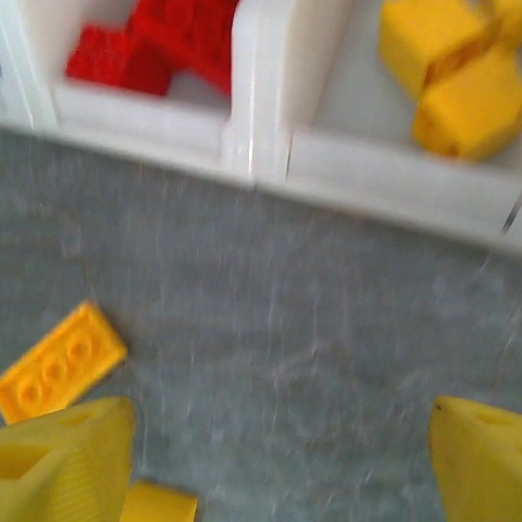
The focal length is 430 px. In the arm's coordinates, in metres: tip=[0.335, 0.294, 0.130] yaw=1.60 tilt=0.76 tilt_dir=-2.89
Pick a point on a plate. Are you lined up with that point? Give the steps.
Plate: pixel (59, 361)
Where the gripper would land if it went straight down: (328, 398)
Gap right in the picture ≈ -0.129 m
Gap up in the picture ≈ 0.017 m
Picture right, in the arm's axes = (cos(yaw), sin(yaw)) = (cos(1.60), sin(1.60)) = (-0.029, 1.000)
Picture up, in the arm's axes = (-sin(yaw), cos(yaw)) = (-1.000, -0.029)
Move = gap right · picture right + gap up · picture up = -0.129 · (-0.029, 1.000) + 0.017 · (-1.000, -0.029) = (-0.013, -0.129) m
Goal = tip + move = (0.335, 0.294) + (-0.013, -0.129) = (0.322, 0.165) m
Length of the move = √((-0.013)² + (-0.129)²) = 0.130 m
Lined up (within 0.02 m)? 0.130 ≥ 0.02, so no
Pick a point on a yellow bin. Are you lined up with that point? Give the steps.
Yellow bin: pixel (406, 178)
Where the gripper would land if it went straight down: (328, 398)
Gap right in the picture ≈ 0.036 m
Gap up in the picture ≈ 0.083 m
Picture right, in the arm's axes = (cos(yaw), sin(yaw)) = (cos(1.60), sin(1.60)) = (-0.029, 1.000)
Picture up, in the arm's axes = (-sin(yaw), cos(yaw)) = (-1.000, -0.029)
Move = gap right · picture right + gap up · picture up = 0.036 · (-0.029, 1.000) + 0.083 · (-1.000, -0.029) = (-0.084, 0.034) m
Goal = tip + move = (0.335, 0.294) + (-0.084, 0.034) = (0.251, 0.328) m
Length of the move = √((-0.084)² + 0.034²) = 0.091 m
Lined up (within 0.02 m)? 0.091 ≥ 0.02, so no
